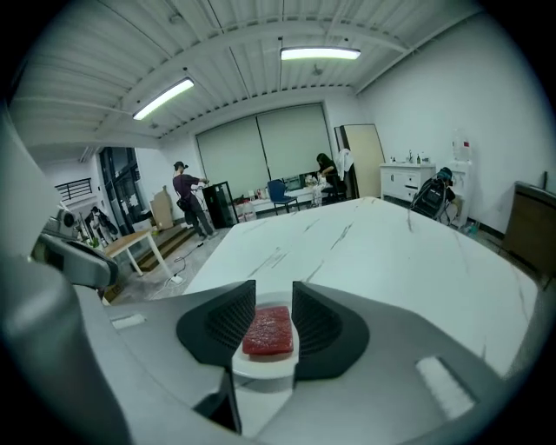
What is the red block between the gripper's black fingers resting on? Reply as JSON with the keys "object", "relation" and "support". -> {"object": "red block", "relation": "on", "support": "white oblong piece"}
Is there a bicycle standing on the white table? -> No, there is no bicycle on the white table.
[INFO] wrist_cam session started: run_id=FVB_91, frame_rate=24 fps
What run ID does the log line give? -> FVB_91
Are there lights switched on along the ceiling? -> Yes, they are on.
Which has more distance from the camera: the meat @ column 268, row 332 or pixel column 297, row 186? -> pixel column 297, row 186
